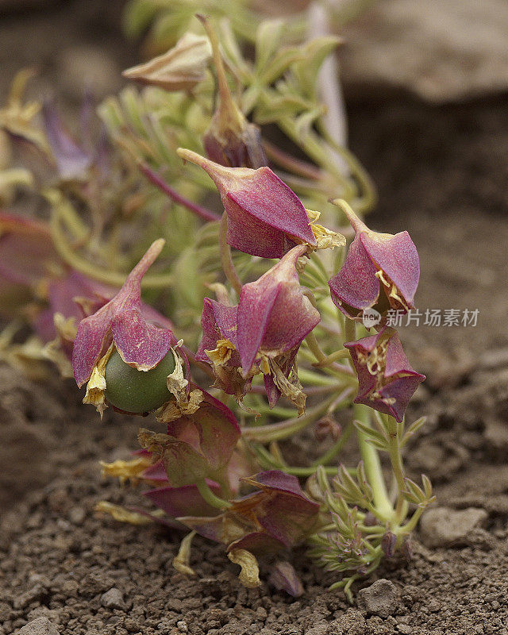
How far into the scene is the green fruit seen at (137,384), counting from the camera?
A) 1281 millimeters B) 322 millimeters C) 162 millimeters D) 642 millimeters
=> C
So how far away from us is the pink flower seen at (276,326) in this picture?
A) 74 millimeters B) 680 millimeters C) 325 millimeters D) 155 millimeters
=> D
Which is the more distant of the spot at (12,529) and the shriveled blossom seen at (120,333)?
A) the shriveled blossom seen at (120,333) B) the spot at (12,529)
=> B
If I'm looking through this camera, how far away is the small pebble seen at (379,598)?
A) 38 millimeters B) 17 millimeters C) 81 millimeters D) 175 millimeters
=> D
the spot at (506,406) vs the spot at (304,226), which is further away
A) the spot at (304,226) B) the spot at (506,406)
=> B
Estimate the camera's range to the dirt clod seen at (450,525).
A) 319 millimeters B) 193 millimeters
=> B
